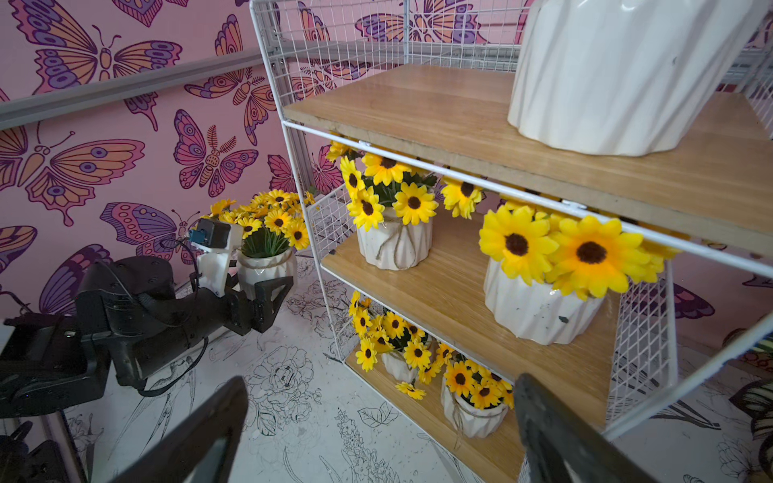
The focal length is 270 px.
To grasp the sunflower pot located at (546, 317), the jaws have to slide right.
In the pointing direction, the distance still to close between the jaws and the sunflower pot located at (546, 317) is 10 centimetres.
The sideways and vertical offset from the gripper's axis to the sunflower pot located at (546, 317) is 13 centimetres right and 6 centimetres down.
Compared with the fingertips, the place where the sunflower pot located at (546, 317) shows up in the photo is higher.
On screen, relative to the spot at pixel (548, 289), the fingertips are lower.
